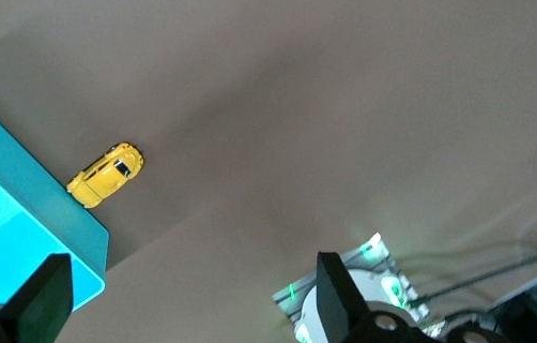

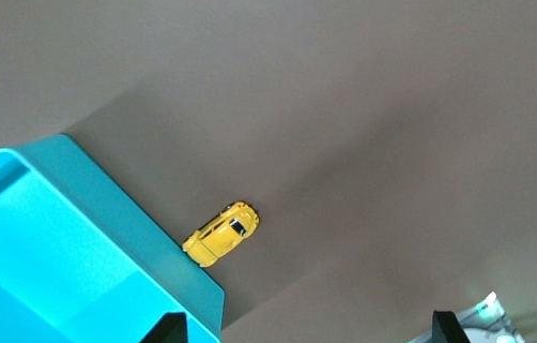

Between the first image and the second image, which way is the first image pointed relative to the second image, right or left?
Right.
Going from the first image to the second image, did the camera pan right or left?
Left.
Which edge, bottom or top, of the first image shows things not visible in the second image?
Bottom.
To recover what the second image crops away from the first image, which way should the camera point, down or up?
Down.
